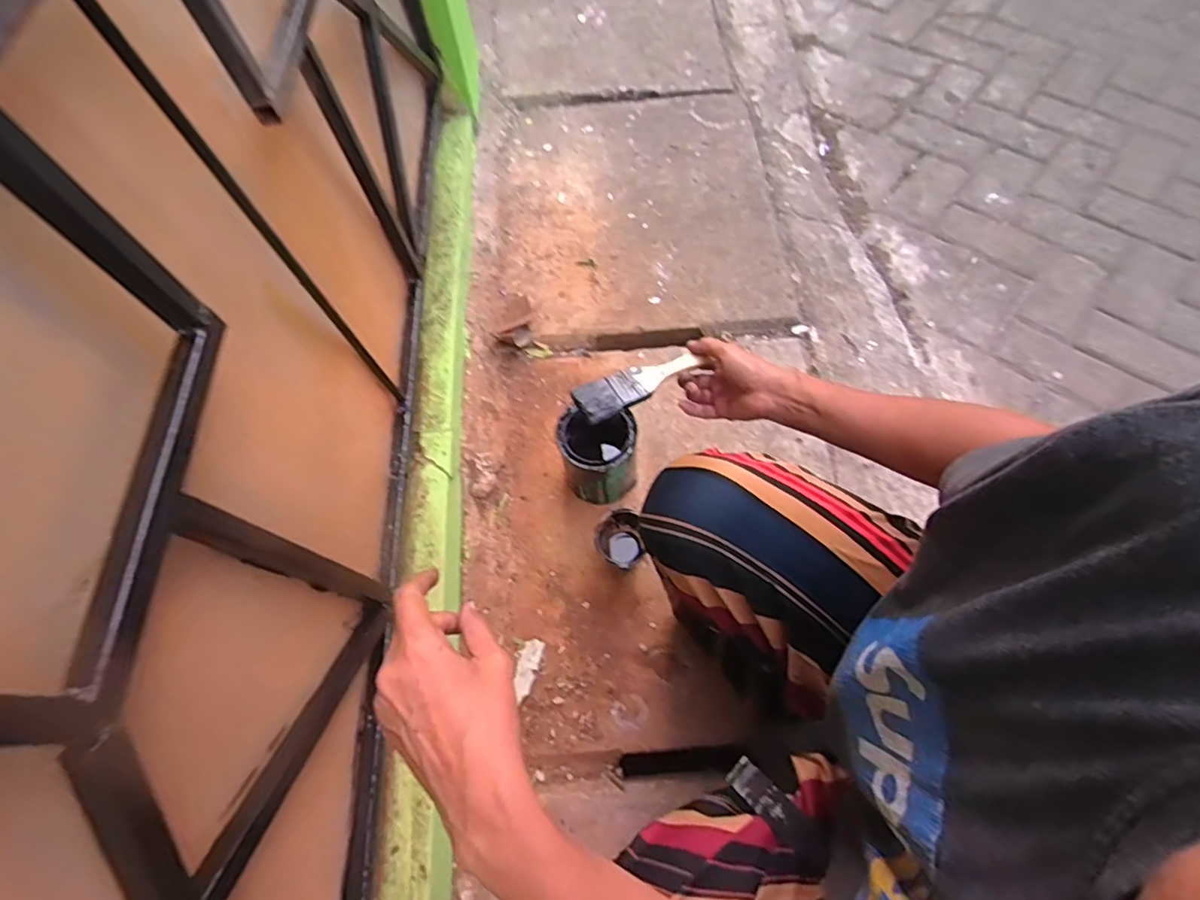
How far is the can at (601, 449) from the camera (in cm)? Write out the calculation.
Edges: (579, 409), (579, 499)
Real size ≈ 12.1 cm
Size in the image = 499 − 409 = 90 px
Focal length ≈ 550 px
Depth = focal length × real size / size in the image = 550 × 12.1 / 90 = 73.9 cm
